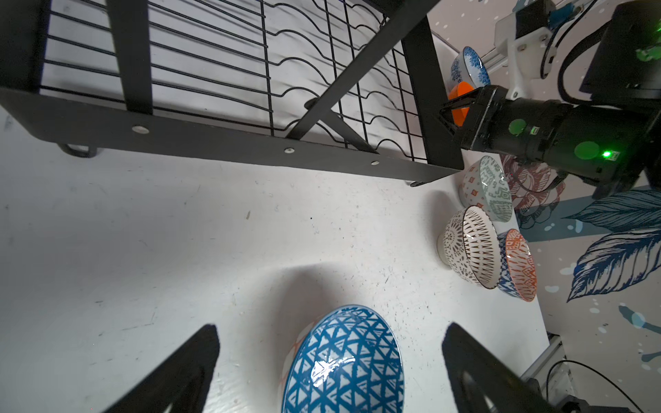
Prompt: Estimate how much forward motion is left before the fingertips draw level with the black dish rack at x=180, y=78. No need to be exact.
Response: ~17 centimetres

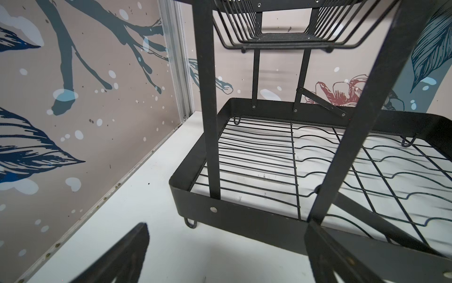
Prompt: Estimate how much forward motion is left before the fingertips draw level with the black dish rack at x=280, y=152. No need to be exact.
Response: ~22 centimetres

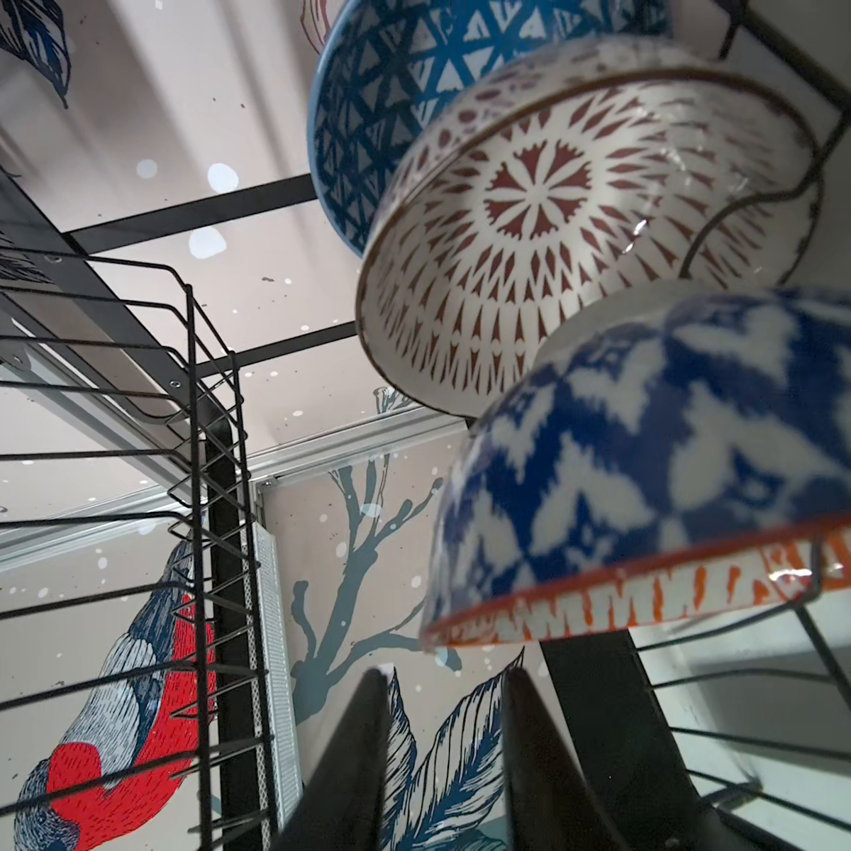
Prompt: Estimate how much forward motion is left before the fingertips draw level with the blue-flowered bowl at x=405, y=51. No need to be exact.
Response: ~12 centimetres

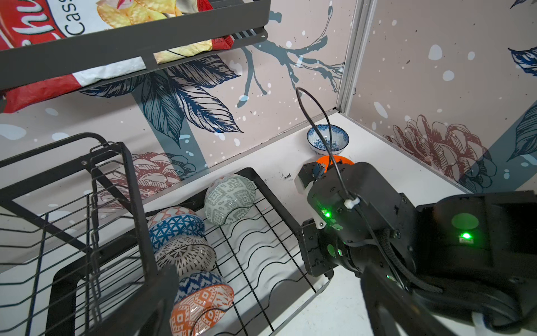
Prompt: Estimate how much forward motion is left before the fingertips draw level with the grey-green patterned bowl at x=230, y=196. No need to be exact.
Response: ~27 centimetres

